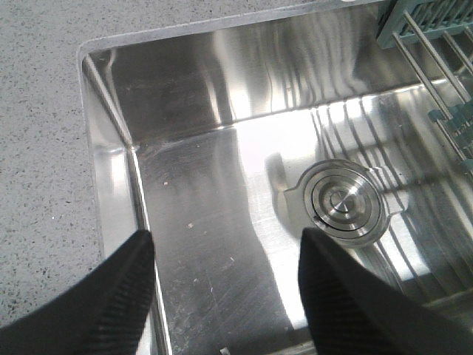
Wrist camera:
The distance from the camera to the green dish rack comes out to 45.5 centimeters.
